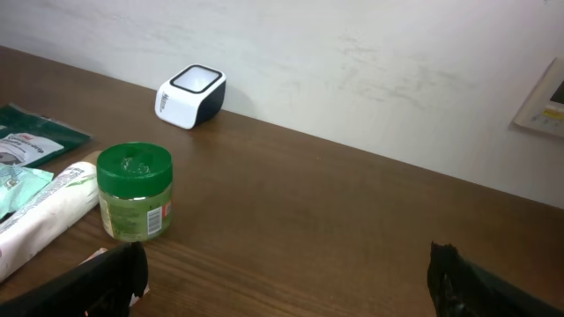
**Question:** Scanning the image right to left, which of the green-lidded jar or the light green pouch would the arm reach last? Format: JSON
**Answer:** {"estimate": "the light green pouch"}

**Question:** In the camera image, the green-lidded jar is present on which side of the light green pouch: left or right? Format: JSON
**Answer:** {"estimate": "right"}

